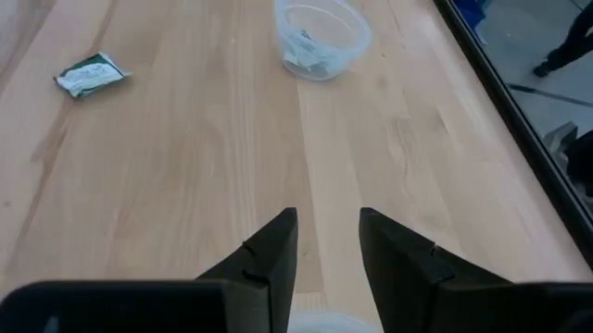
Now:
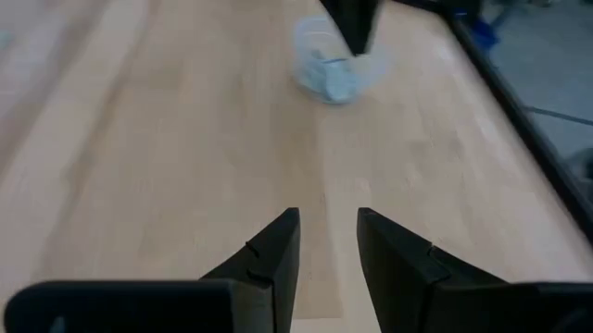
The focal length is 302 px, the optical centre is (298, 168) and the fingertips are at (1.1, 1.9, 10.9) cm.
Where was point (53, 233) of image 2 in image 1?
[25, 219]
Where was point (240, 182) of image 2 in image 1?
[221, 168]
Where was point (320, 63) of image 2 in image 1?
[303, 38]
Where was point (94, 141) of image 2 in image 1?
[66, 118]
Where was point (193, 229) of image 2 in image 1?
[171, 218]
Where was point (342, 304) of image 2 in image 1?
[323, 278]
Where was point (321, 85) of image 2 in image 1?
[304, 62]
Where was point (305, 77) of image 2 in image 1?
[288, 51]
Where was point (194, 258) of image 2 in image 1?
[172, 246]
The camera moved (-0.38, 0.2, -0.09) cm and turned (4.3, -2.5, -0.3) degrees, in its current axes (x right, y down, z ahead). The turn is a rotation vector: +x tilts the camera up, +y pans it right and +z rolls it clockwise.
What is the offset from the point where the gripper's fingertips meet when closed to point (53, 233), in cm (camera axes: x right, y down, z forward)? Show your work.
Same point in image 1: (25, 219)
Lens distortion: small
Corrected for the turn = (25, 219) rotated by (-4.3, 2.5, 0.3) degrees = (44, 239)
Disparity in x = 44 - 53 = -9 px, too small to triangulate
Depth by eye ≈ 19.1 cm
Right of the camera ≈ -15.8 cm
Down from the camera ≈ 4.2 cm
From the fingertips = (right, down, depth) - fingertips = (-15.8, 4.2, 19.1) - (1.1, 1.9, 10.9) = (-16.9, 2.3, 8.2) cm
Between the fingers? no
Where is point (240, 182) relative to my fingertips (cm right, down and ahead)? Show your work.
Same point in image 1: (221, 168)
Lens distortion: small
Corrected for the turn = (221, 168) rotated by (-4.3, 2.5, 0.3) degrees = (235, 190)
Disparity in y = 190 - 182 = 8 px, too small to triangulate
Depth by eye ≈ 25.1 cm
Right of the camera = (x - centre x) × depth / focal length = (240 - 298) × 25.1 / 302 = -4.8 cm
Down from the camera = (y - centre y) × depth / focal length = (182 - 168) × 25.1 / 302 = 1.2 cm
From the fingertips = (right, down, depth) - fingertips = (-4.8, 1.2, 25.1) - (1.1, 1.9, 10.9) = (-5.9, -0.7, 14.2) cm
Between the fingers? no
